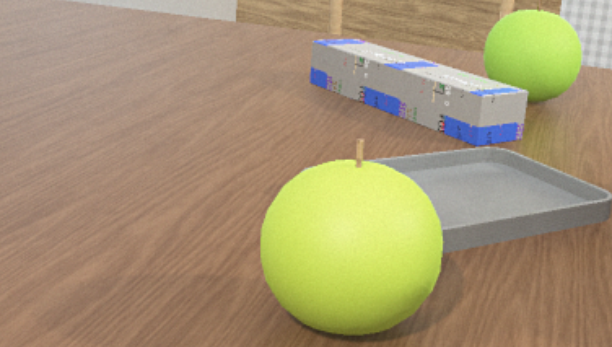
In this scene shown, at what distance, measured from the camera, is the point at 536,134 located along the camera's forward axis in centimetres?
64.8

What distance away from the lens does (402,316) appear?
0.331 metres

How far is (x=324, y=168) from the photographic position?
0.337 m

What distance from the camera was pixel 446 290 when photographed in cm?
38.7

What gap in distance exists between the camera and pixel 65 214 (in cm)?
45.0

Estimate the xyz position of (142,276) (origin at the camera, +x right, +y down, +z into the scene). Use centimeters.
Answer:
(-6.6, 4.2, 38.8)

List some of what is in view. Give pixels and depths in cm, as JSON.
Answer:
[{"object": "box", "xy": [420, 90], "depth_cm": 64.5}]

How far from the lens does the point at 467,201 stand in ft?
1.610

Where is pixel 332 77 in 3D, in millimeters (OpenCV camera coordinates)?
(22, -76, 730)

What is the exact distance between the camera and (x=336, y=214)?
0.316m

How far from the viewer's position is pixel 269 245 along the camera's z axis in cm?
33.0
